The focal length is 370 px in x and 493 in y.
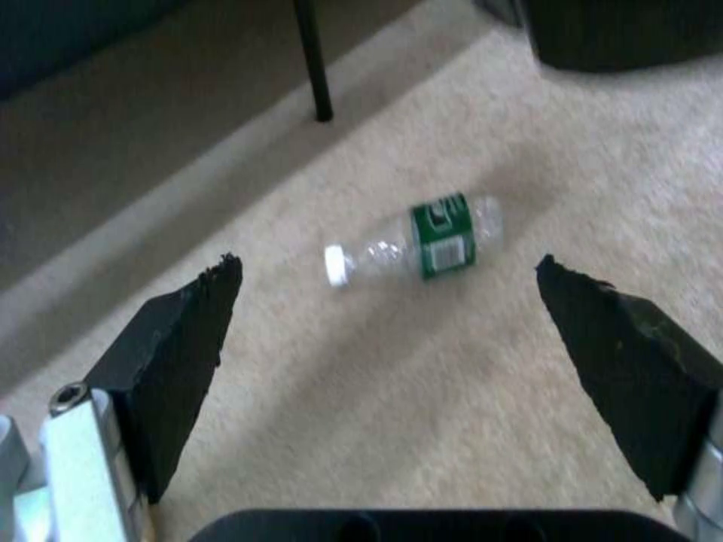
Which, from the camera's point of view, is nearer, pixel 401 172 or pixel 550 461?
pixel 550 461

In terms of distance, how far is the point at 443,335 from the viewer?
36.2 cm

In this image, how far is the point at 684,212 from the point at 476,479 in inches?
13.13

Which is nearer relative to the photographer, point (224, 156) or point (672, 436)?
point (672, 436)

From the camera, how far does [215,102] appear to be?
65.1 cm

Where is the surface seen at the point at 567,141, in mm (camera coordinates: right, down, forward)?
(270, -129, 476)

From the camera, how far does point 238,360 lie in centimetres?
38.1

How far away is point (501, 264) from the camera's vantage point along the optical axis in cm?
39.4

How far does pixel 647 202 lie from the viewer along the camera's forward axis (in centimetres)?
41.3

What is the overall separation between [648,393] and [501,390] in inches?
10.38

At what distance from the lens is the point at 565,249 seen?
1.296 ft

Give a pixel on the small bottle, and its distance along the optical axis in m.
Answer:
[417, 242], 0.361 m

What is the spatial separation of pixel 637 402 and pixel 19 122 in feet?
3.410

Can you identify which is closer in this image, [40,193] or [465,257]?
[465,257]

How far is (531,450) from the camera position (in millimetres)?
301

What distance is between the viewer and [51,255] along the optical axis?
0.511 meters

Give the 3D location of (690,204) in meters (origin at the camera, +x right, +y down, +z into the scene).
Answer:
(0.368, -0.057, 0.405)

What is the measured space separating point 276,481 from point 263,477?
0.012 metres
